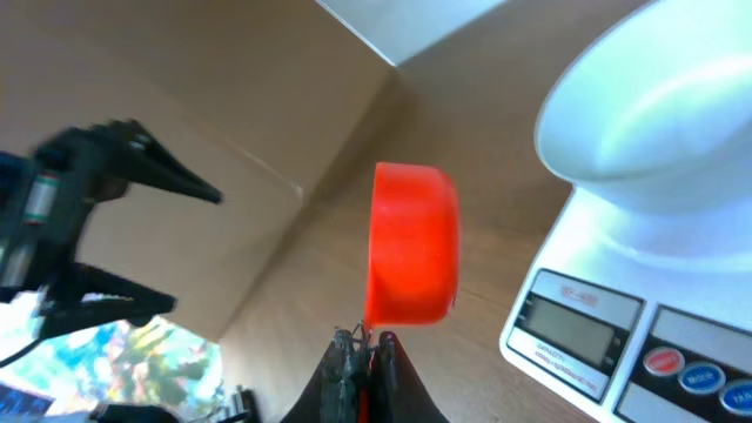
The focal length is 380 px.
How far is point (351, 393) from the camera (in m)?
0.066
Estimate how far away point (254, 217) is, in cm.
89.7
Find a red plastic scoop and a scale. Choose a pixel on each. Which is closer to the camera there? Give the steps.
Red plastic scoop: pixel (414, 264), depth: about 9.1 cm
Scale: pixel (628, 330), depth: about 18.8 cm
Comparison: 9.1 < 18.8
Closer: red plastic scoop
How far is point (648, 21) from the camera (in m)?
0.206
